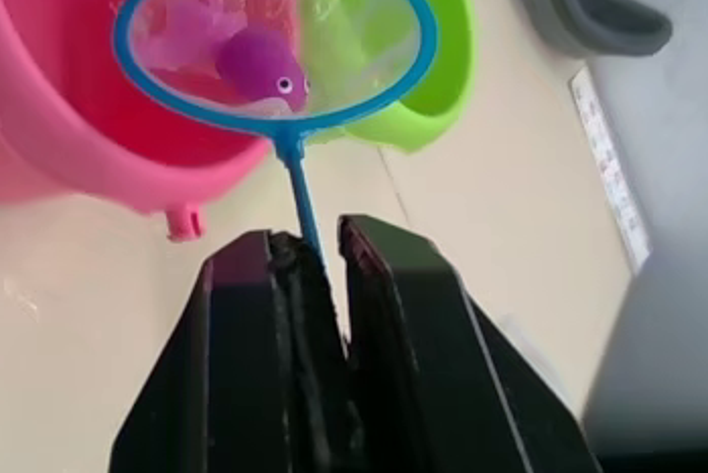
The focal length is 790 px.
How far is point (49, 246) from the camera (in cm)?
25.9
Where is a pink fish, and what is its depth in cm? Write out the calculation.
Location: (262, 65)
Edges: (165, 28), (307, 88)
Size in pixels = sqrt((307 - 165)^2 + (88 - 28)^2) = 154 px
Real size ≈ 3.5 cm
Depth = focal length * real size / size in pixels = 790 * 3.5 / 154 = 18.0 cm
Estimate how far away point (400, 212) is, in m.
0.425
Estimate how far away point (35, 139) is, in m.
0.177
